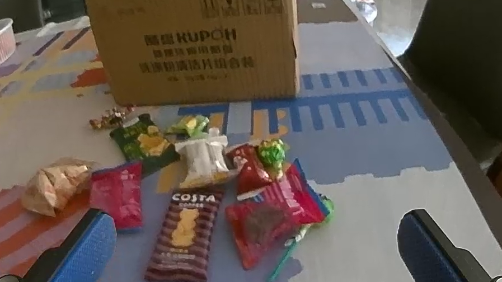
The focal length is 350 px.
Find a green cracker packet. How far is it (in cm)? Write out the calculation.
Pixel: (141, 141)
Opposite edges: (125, 158), (163, 133)
Size in pixels = sqrt((163 - 125)**2 + (158 - 133)**2) = 45 px
Actual size ~ 4.7 cm
Distance = focal length * actual size / size in pixels = 350 * 4.7 / 45 = 36.6 cm
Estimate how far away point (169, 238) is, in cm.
24.3
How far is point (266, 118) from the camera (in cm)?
37.6
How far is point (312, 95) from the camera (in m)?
0.403
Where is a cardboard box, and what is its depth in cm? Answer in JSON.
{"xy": [200, 29], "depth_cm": 35.2}
